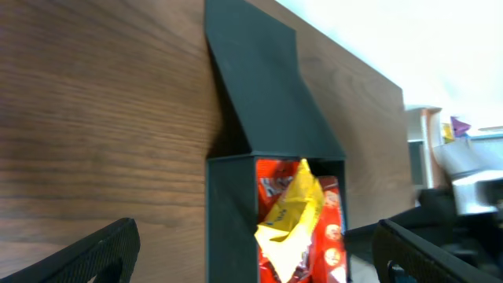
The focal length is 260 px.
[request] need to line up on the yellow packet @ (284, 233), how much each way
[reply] Right by 2.9 centimeters, down by 11.1 centimeters.
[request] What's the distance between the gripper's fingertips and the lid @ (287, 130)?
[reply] 23.0 centimeters.
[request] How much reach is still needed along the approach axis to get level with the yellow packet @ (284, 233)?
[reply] 10.8 centimeters.
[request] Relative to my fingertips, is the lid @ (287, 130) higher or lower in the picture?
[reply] Higher.
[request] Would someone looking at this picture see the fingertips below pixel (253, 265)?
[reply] No.
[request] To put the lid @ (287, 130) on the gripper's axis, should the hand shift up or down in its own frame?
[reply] Down.
